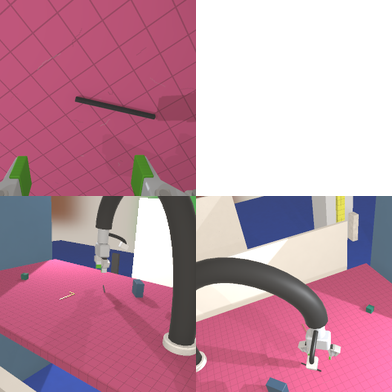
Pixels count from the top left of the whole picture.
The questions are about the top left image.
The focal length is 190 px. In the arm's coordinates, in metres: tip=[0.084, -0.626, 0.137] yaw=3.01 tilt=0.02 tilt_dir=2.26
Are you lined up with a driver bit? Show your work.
Driver bit: at (115, 107)
Spot straight below the gripper: (79, 112)
Gap right in the image ≈ 0.035 m
Gap up in the image ≈ 0.006 m
Image right, in the arm's axes = (cos(yaw), sin(yaw)) = (cos(3.01), sin(3.01)) = (-0.991, 0.131)
Image up, in the arm's axes = (-sin(yaw), cos(yaw)) = (-0.131, -0.991)
Move = gap right × image right + gap up × image up = 0.035 × (-0.991, 0.131) + 0.006 × (-0.131, -0.991) = (-0.035, -0.001) m
Goal = tip + move = (0.084, -0.626) + (-0.035, -0.001) = (0.049, -0.627) m
Length of the move = √((-0.035)² + (-0.001)²) = 0.035 m
Lined up (within 0.02 m)? 0.035 ≥ 0.02, so no
